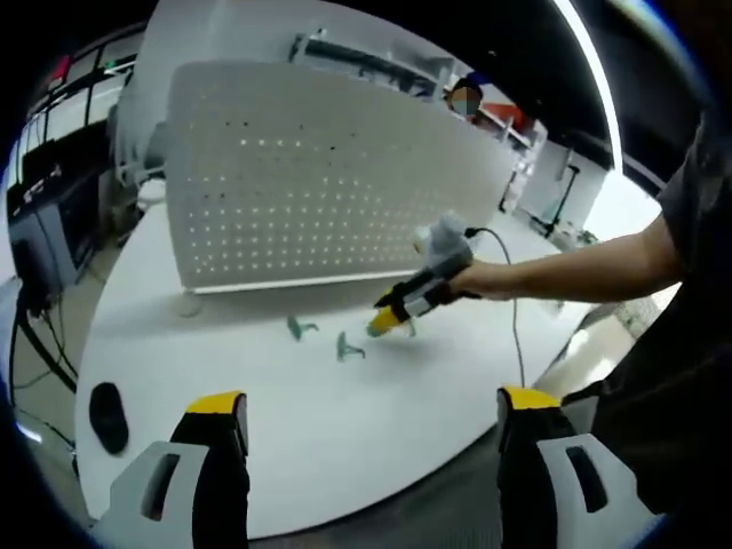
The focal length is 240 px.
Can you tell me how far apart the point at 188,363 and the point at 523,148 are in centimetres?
507.0

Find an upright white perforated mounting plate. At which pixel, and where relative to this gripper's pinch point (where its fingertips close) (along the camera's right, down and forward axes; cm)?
(332, 189), offset (-5.5, -19.2, 23.4)

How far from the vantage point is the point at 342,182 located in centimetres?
35.8

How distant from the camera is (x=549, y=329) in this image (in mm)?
556

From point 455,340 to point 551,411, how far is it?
0.382 meters

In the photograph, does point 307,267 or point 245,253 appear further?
point 307,267

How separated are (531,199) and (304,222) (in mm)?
5516

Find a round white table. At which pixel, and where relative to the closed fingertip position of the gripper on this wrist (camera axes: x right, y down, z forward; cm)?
(343, 423), offset (-3.0, 13.0, 14.1)

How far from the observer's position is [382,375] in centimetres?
34.1

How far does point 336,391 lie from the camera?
30.1cm

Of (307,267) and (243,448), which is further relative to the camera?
(307,267)

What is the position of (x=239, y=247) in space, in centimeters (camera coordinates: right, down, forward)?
(-20.7, -5.1, 34.7)

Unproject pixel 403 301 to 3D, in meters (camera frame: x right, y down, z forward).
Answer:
(0.049, 0.031, 0.349)

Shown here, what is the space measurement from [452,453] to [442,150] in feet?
1.620

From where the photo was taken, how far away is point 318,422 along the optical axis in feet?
0.849

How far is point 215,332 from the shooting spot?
31.1cm

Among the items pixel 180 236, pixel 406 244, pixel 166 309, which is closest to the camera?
pixel 180 236

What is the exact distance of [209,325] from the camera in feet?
1.040

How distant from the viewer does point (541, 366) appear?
429 millimetres
